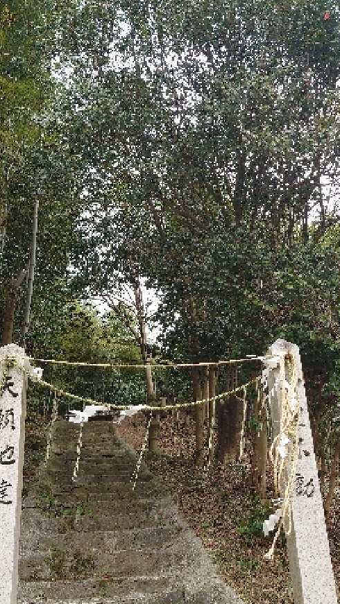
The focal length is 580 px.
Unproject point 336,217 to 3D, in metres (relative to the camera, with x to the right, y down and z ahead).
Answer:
(2.26, -1.15, 8.02)

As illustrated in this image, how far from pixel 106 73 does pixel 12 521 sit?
20.9 feet

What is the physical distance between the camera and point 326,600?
11.2 ft

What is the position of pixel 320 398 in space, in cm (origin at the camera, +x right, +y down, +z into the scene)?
(166, 106, 637)

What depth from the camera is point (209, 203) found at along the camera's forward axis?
333 inches

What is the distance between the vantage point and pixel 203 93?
7501 mm

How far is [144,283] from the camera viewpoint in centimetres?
895

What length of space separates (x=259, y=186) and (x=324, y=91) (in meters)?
1.36

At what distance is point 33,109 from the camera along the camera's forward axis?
27.1 feet

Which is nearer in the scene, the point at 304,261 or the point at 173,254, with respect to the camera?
the point at 304,261

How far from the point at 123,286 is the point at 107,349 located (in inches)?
165

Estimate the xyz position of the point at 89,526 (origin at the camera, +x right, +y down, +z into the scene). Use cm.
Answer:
(-103, 287, 727)

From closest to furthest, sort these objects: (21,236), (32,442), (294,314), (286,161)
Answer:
1. (294,314)
2. (286,161)
3. (21,236)
4. (32,442)

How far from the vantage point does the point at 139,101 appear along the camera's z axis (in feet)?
25.2

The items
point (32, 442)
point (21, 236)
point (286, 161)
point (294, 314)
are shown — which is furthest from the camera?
point (32, 442)

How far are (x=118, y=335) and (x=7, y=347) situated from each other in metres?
9.99

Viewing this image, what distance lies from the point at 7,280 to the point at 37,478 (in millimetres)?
3020

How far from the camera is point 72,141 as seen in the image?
7.80m

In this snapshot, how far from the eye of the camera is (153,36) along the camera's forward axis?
7904 mm

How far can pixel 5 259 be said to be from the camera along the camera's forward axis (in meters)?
8.53

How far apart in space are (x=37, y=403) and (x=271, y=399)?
28.0 feet

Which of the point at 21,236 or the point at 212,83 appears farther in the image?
the point at 21,236
